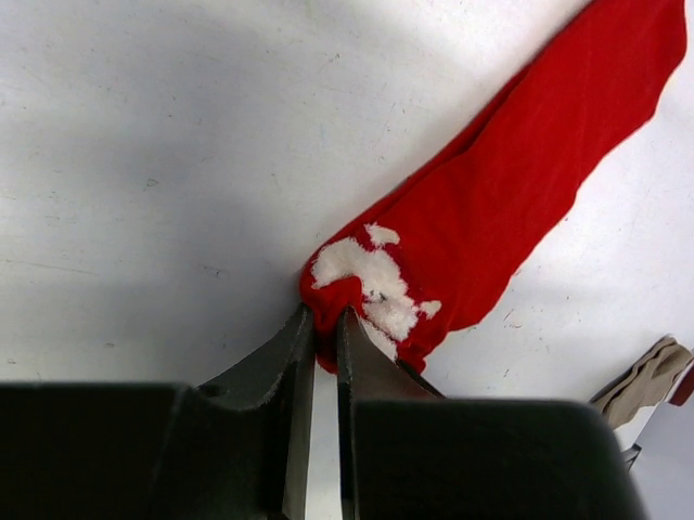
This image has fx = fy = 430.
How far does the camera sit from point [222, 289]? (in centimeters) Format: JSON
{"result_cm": 13.3}

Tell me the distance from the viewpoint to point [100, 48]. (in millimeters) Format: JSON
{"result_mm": 91}

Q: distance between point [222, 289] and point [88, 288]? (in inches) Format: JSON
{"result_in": 1.4}

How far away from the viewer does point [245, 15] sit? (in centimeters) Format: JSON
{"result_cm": 10.4}

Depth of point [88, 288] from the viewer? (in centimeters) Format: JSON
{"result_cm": 11.0}

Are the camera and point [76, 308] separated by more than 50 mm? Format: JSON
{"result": true}

